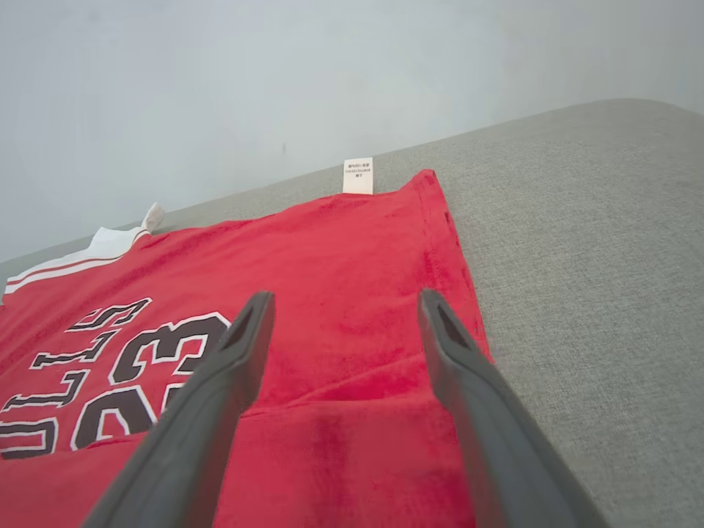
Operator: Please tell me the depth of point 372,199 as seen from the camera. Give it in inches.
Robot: roughly 11.7in
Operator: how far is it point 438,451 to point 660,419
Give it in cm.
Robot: roughly 8.8cm
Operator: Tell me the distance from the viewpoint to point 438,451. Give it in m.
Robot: roughly 0.129m
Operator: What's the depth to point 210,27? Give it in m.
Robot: roughly 0.512m
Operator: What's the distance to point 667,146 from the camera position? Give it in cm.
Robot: roughly 28.1cm
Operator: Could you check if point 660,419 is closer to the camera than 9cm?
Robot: no
